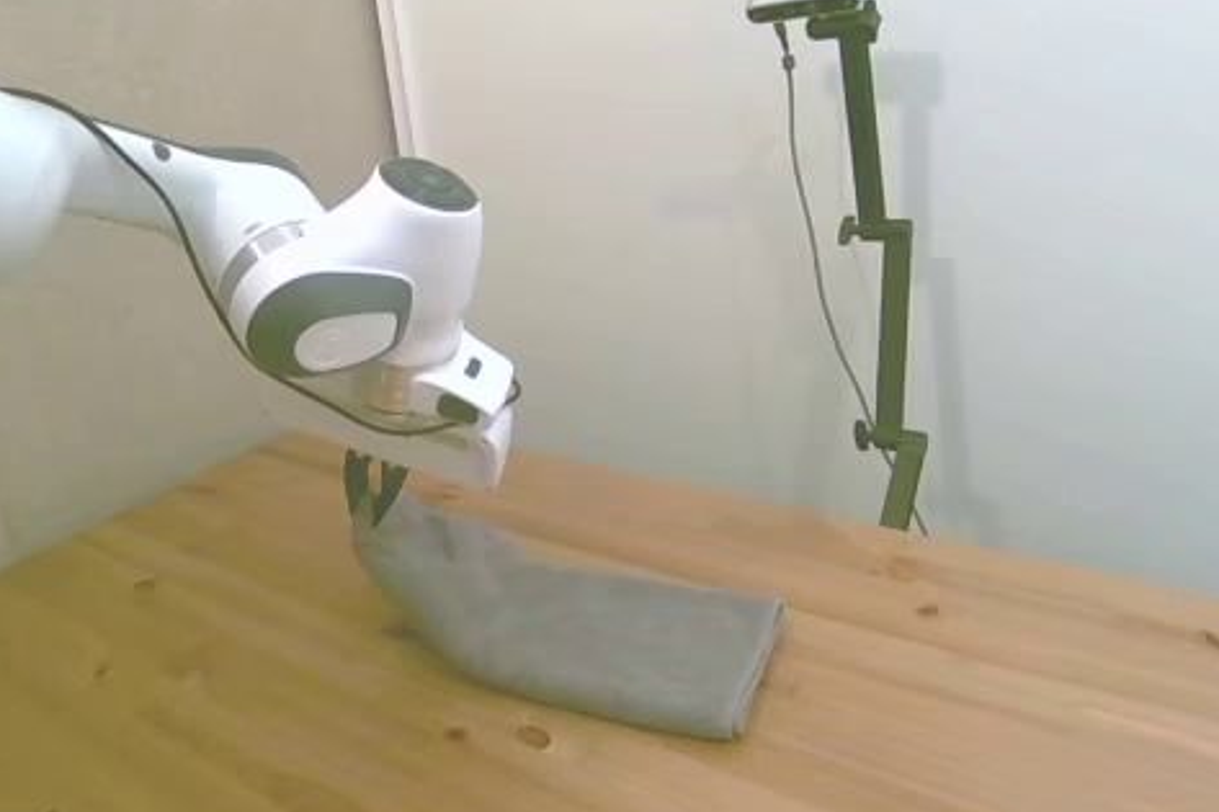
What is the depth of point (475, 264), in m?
0.691
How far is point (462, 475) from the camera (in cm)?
78.8
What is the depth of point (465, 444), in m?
0.774
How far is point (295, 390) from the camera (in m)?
0.788
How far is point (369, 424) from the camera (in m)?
0.785
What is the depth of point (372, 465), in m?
0.820
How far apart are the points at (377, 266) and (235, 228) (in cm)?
9.7
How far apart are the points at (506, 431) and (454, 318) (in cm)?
11.1
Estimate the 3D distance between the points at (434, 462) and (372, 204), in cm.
23.9
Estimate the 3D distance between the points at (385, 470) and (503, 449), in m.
0.113
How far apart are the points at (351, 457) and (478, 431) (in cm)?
13.0
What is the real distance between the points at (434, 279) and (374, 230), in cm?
5.5
